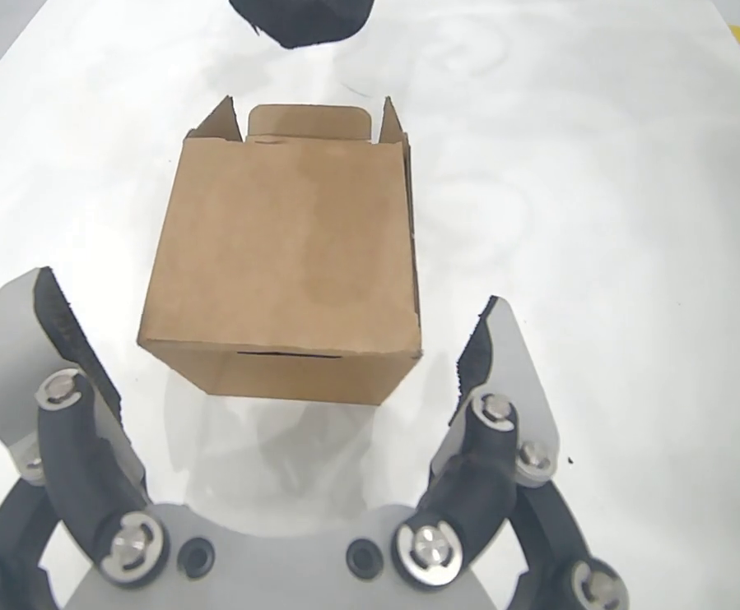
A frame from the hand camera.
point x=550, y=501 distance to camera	9 centimeters
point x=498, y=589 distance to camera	16 centimeters
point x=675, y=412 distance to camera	20 centimeters
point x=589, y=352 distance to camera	21 centimeters
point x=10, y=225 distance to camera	19 centimeters
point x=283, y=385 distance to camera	15 centimeters
